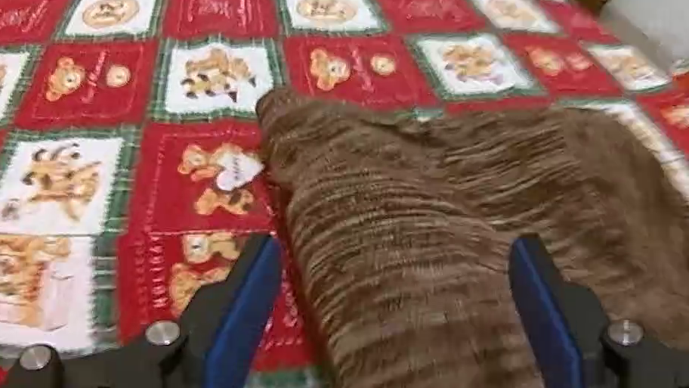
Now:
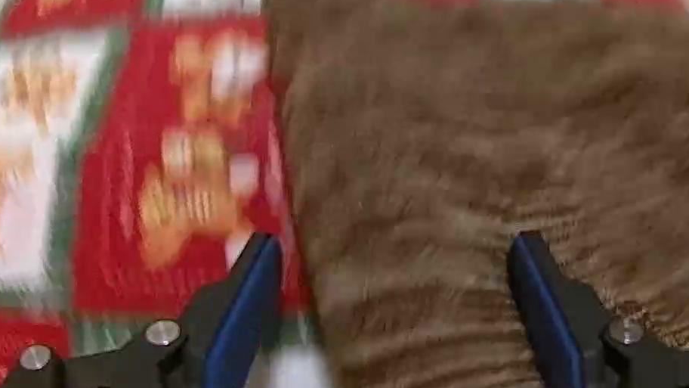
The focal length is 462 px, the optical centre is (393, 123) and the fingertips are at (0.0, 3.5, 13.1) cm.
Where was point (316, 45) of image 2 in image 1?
[307, 156]
